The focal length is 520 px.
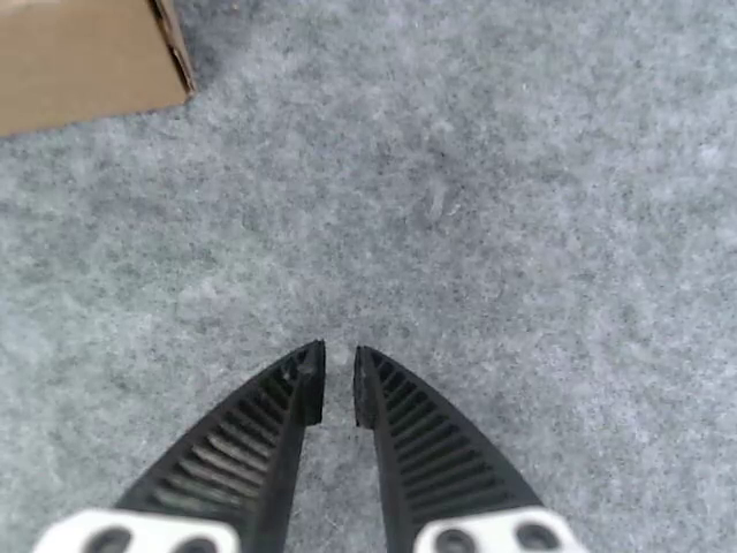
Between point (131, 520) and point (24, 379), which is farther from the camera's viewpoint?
point (24, 379)

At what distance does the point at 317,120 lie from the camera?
0.466 feet

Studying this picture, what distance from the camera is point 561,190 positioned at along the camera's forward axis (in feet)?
0.493

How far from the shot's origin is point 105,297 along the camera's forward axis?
13.2 centimetres

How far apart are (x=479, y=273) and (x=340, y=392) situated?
0.050m

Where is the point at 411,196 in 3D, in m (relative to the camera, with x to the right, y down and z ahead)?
(0.009, -0.023, 0.144)

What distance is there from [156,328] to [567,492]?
119 mm

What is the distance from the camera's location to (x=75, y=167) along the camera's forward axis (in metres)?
0.133

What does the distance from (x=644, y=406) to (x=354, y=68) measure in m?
0.126

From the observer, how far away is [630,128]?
155 mm

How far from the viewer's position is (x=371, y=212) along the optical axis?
14.2 centimetres

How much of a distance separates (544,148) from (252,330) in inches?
3.81

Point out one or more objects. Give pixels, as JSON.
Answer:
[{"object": "box", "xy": [81, 59]}]

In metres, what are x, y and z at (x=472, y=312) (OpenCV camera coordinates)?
(0.026, 0.010, 0.144)

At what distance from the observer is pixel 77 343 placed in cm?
13.0

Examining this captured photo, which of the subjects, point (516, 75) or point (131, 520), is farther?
point (516, 75)

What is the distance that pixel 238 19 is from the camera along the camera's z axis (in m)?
0.141
